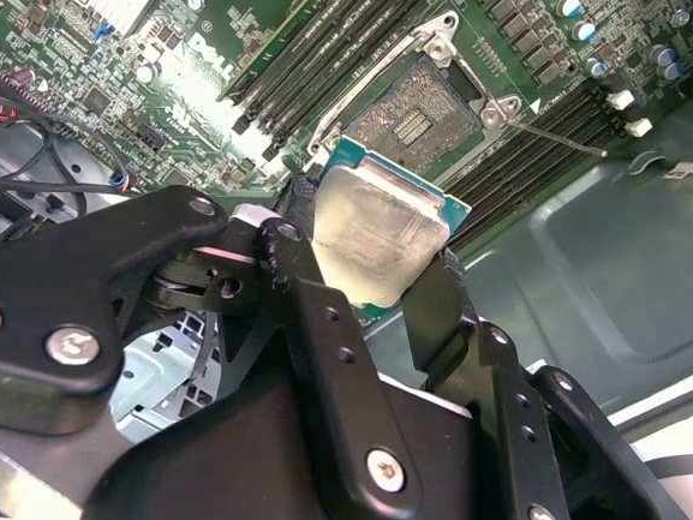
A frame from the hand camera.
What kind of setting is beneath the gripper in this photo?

The gripper is above a green circuit board inside an open metal computer case.

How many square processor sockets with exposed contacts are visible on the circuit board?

One

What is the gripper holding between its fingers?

A computer processor (CPU)

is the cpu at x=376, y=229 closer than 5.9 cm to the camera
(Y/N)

N.

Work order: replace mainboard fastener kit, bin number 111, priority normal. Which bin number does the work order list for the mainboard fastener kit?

Bin number 111

